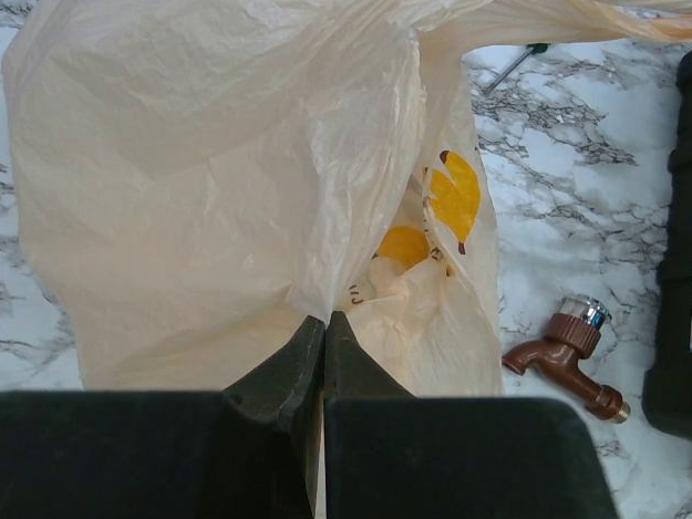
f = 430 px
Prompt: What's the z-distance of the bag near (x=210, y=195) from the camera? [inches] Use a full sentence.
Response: The camera is separated from the bag near (x=210, y=195) by 9.5 inches.

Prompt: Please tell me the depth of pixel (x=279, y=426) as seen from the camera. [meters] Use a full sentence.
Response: Pixel (x=279, y=426) appears at a camera distance of 0.052 meters.

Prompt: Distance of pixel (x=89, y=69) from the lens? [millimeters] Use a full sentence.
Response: Along the camera's viewing axis, pixel (x=89, y=69) is 240 millimeters out.

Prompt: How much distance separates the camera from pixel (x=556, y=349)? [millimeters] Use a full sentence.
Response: Relative to the camera, pixel (x=556, y=349) sits at a depth of 329 millimeters.

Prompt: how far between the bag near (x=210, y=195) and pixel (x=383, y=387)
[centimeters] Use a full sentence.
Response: From the bag near (x=210, y=195) to pixel (x=383, y=387) it is 18.9 centimeters.

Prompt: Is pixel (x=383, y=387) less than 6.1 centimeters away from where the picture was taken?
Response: No

